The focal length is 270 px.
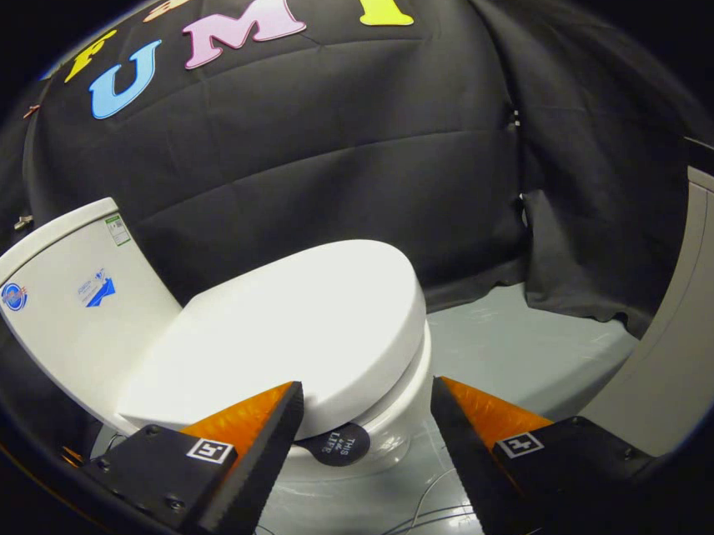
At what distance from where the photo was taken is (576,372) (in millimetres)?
528

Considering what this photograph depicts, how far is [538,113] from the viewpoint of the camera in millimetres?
542

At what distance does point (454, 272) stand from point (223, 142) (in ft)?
2.746

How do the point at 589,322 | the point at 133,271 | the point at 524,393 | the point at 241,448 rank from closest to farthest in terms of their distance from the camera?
the point at 241,448
the point at 133,271
the point at 524,393
the point at 589,322

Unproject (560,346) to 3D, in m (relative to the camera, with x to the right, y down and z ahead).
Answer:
(0.615, 0.271, 0.625)

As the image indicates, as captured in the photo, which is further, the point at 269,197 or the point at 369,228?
the point at 369,228

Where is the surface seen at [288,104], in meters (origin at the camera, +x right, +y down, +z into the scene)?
(-0.179, -0.478, 0.565)

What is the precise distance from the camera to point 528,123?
602 millimetres

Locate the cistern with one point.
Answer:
(74, 311)

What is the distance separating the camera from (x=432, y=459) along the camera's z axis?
0.403 metres

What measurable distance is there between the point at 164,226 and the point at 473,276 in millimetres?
1025

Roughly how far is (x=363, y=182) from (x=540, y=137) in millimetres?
572

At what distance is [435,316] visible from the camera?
34.87 inches

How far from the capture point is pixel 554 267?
73.1cm

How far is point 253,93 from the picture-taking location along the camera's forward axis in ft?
1.745

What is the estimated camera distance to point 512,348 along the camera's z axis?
2.222ft

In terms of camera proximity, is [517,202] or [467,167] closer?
[467,167]

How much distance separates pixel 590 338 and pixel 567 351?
0.374ft

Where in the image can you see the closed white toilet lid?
[291,331]
